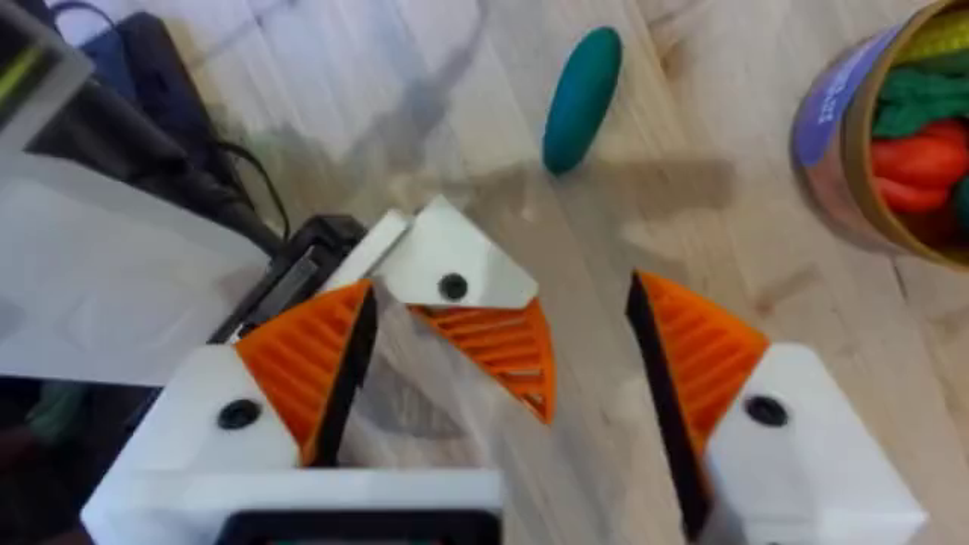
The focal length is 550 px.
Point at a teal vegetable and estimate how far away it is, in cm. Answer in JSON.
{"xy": [591, 74], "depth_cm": 32.8}
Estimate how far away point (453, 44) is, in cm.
36.0
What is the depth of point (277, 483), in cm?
10.0
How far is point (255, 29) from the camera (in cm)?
37.1
